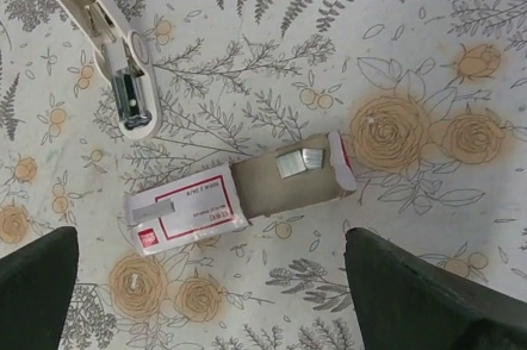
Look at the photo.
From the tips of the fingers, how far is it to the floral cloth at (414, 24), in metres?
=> 0.180 metres
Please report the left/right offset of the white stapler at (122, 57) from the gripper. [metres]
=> Left 0.055 metres
